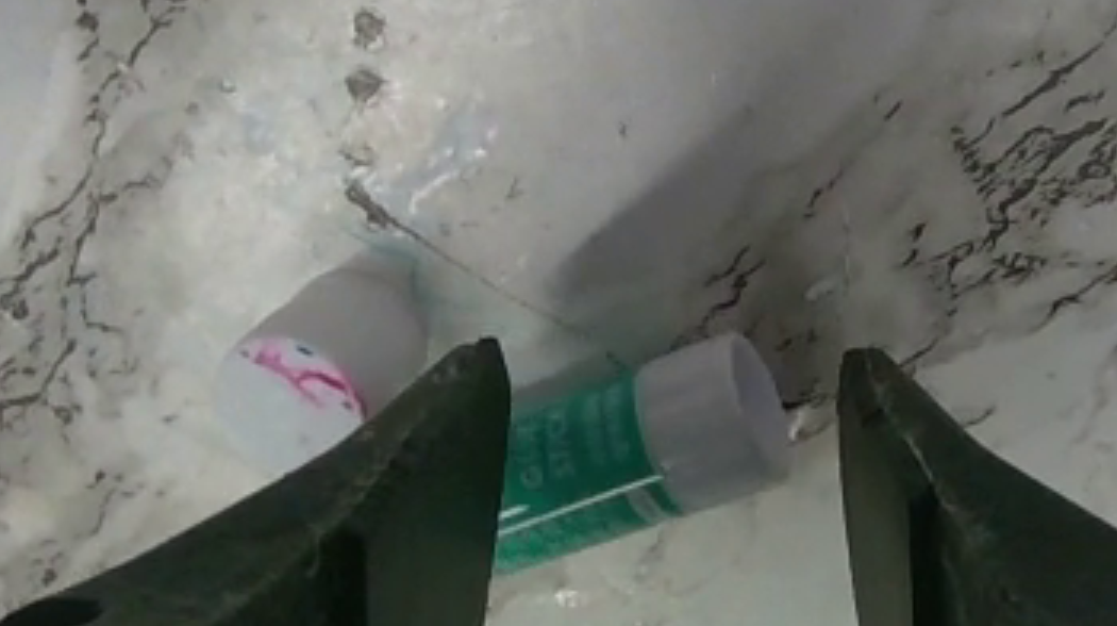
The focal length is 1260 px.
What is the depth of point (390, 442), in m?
0.114
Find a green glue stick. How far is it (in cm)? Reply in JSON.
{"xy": [684, 435], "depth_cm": 14.6}
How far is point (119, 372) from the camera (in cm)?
17.7
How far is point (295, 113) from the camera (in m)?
0.160
